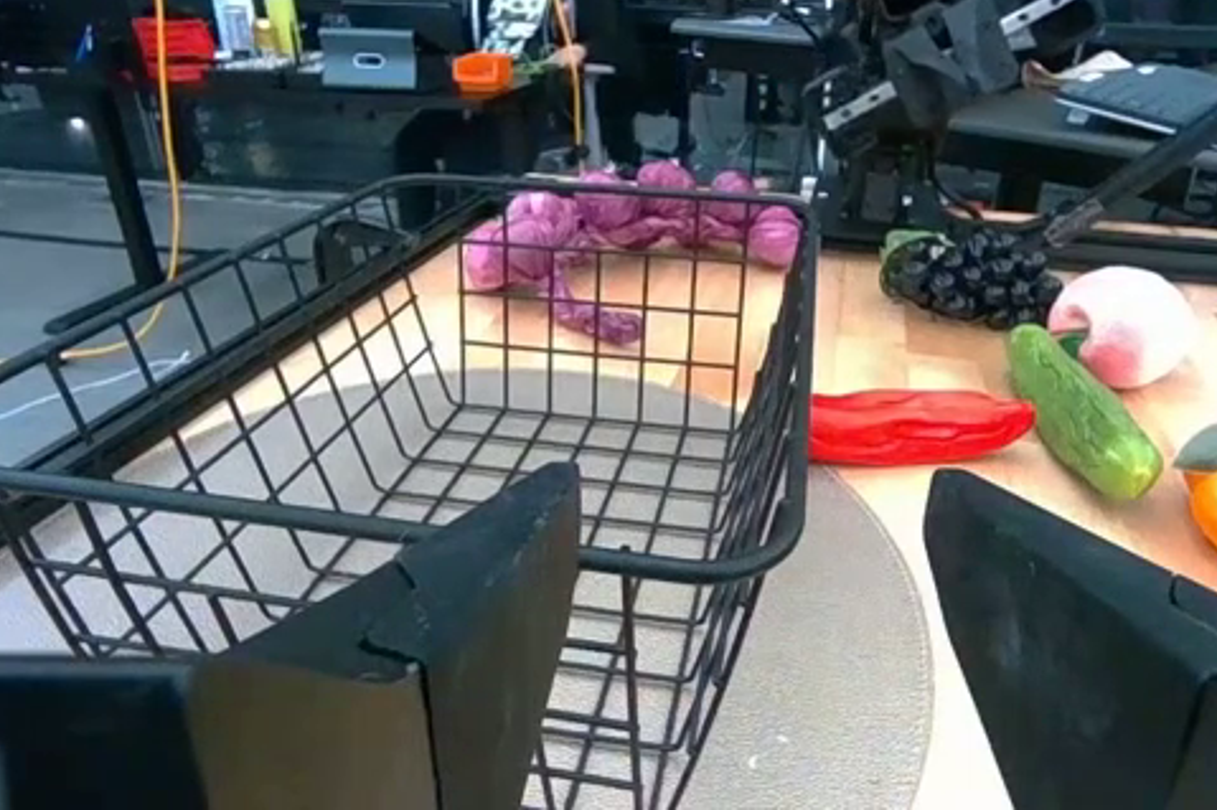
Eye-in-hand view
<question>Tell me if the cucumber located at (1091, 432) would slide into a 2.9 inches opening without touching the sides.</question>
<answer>yep</answer>
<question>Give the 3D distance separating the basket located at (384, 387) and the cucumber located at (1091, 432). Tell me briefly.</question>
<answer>They're about 15.3 inches apart.</answer>
